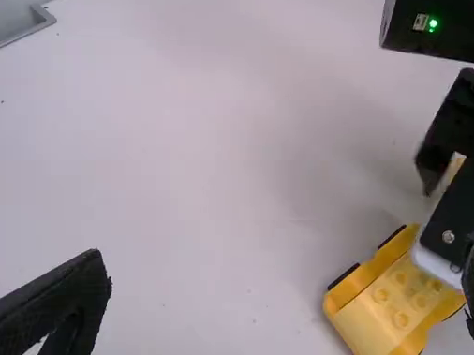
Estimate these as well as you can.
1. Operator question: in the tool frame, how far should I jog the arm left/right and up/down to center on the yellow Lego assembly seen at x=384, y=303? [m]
Right by 0.06 meters / down by 0.11 meters.
